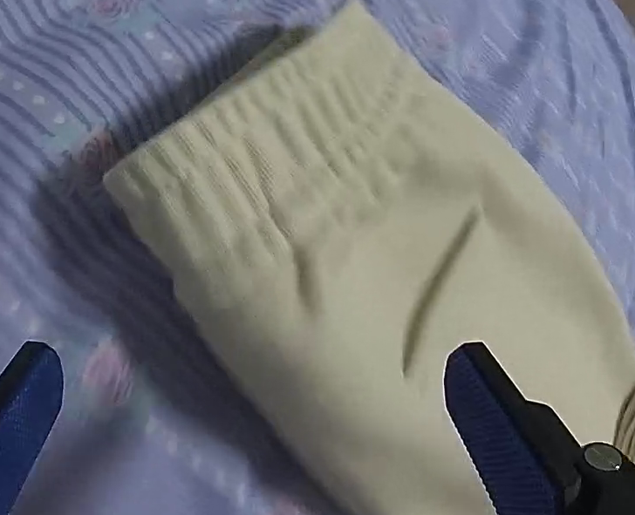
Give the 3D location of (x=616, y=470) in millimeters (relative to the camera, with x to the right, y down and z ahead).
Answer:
(50, 36, 74)

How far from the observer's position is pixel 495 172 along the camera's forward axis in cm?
25.1

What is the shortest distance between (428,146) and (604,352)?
23.2 centimetres

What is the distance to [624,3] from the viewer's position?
5.665 ft

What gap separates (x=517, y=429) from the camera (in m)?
0.087

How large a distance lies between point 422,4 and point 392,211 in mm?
174

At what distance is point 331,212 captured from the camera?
0.570 feet

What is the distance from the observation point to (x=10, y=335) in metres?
0.132

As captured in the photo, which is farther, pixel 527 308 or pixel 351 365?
pixel 527 308

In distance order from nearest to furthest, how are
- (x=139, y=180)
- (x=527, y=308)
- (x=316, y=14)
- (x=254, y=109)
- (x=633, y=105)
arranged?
(x=139, y=180) → (x=254, y=109) → (x=316, y=14) → (x=527, y=308) → (x=633, y=105)

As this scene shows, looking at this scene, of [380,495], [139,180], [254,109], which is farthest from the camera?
[380,495]

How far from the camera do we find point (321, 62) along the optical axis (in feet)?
0.592

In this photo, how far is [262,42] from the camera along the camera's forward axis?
0.213 metres

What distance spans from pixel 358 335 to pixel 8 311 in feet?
0.349

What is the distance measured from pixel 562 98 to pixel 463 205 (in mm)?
277

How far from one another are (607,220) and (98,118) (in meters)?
0.434

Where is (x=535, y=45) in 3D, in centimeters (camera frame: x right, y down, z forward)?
(19.8, -18.1, 42.3)

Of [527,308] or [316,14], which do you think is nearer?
[316,14]

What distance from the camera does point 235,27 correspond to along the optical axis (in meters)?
0.208

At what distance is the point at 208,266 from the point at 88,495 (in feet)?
0.252

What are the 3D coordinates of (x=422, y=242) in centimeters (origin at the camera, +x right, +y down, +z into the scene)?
(4.2, -0.5, 21.0)

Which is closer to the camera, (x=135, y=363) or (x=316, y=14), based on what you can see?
(x=135, y=363)

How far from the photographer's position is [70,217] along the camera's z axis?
150 mm
